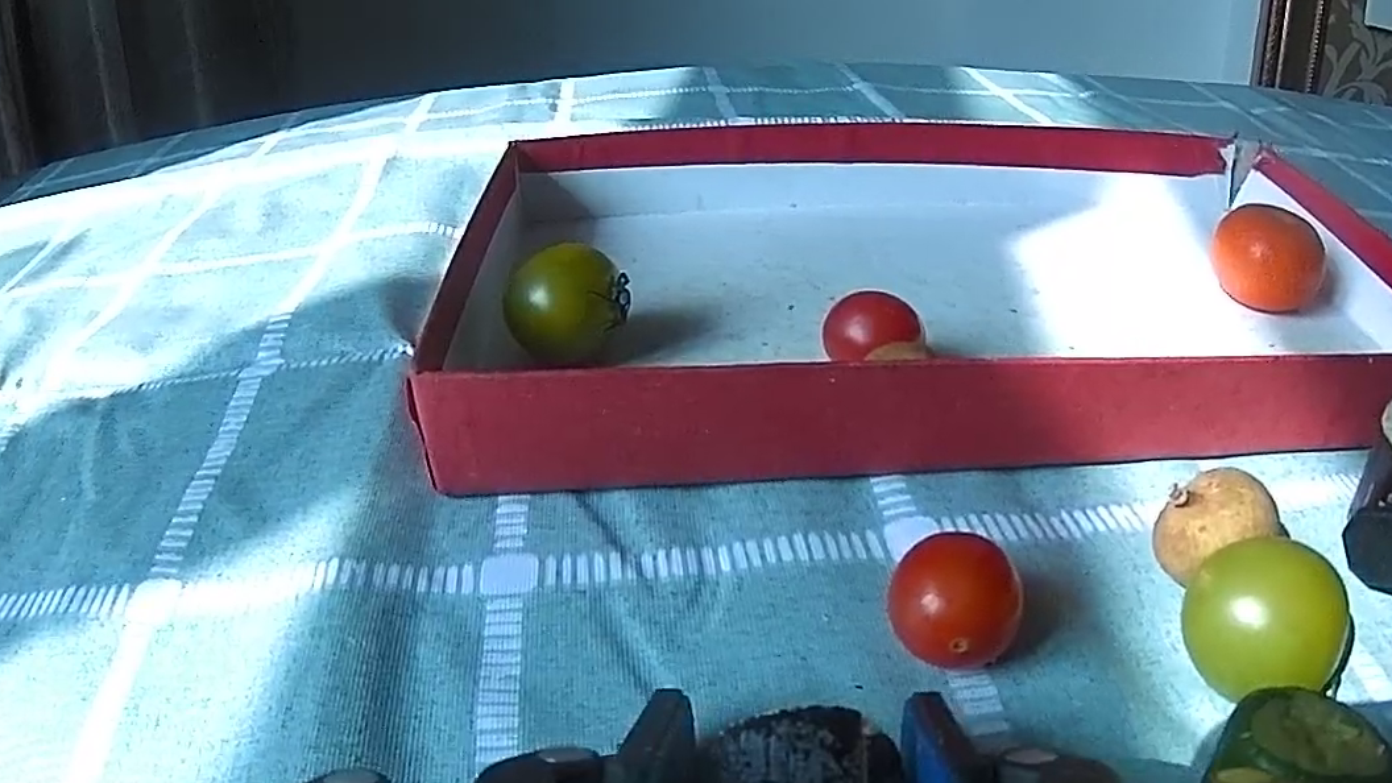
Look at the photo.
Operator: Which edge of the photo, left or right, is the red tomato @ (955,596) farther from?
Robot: left
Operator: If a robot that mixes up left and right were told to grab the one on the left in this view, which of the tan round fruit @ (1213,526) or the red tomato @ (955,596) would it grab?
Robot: the tan round fruit
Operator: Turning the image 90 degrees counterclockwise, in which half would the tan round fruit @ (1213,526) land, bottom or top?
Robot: top
